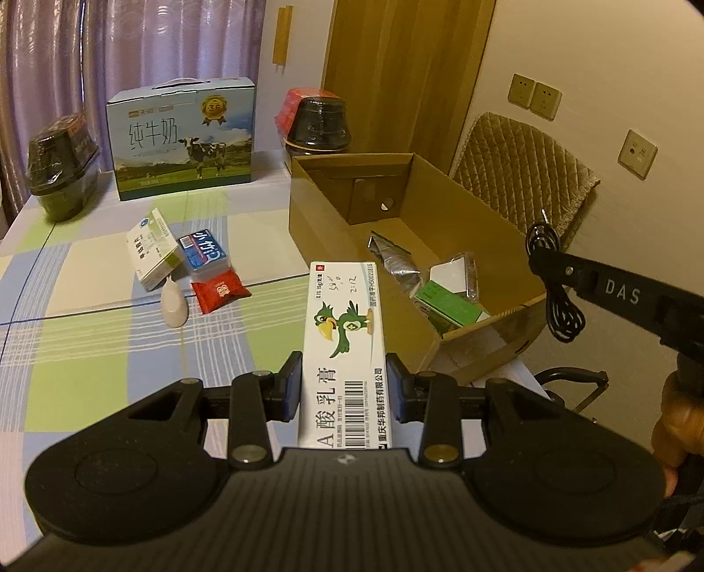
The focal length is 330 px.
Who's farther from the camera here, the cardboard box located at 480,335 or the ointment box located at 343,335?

cardboard box

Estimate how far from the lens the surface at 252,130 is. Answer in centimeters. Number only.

54.0

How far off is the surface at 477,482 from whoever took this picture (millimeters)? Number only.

49

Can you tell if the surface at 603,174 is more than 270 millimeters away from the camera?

yes

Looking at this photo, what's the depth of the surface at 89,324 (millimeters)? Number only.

313

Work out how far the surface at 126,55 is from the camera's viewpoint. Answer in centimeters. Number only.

89.8

